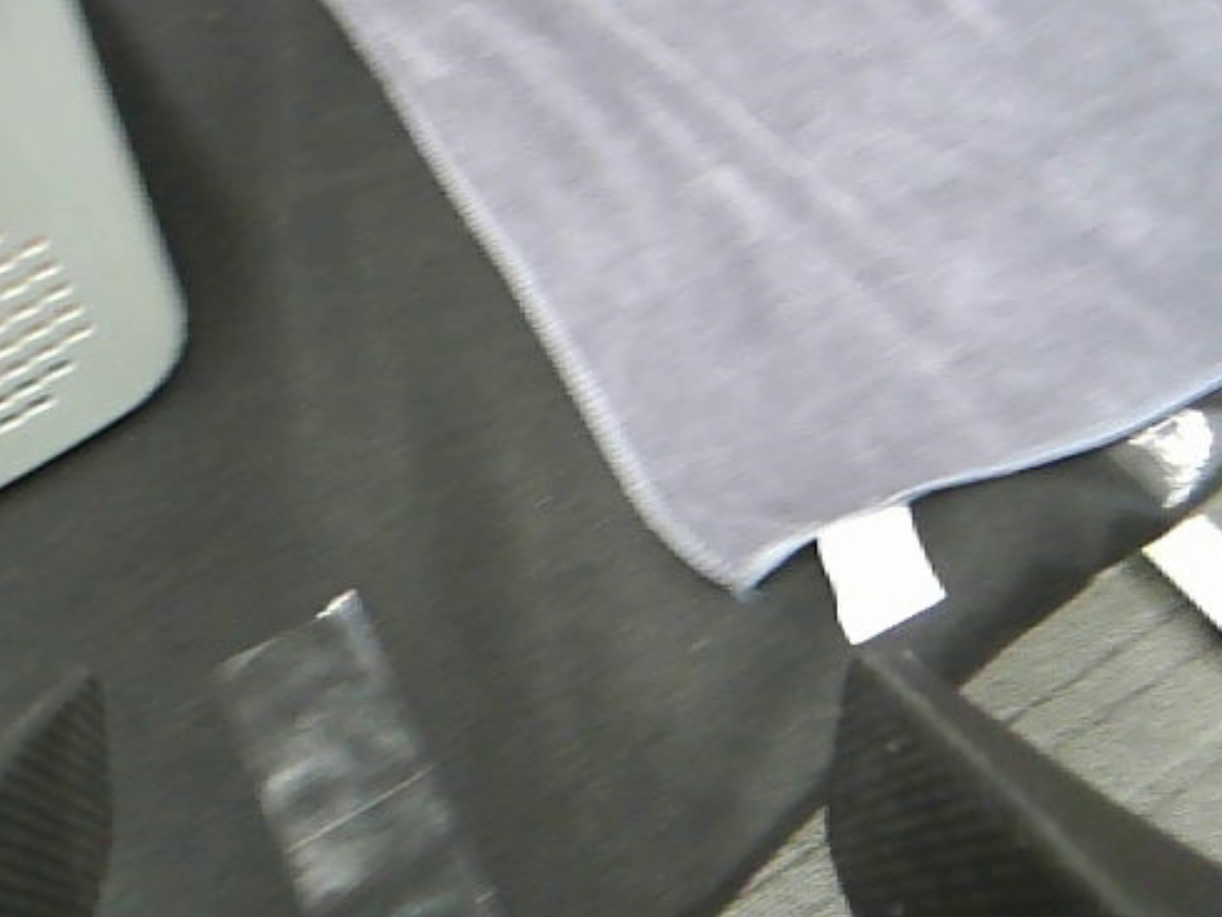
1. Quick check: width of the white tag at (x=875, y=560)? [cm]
3.0 cm.
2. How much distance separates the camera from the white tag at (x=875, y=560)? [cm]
37.6 cm.
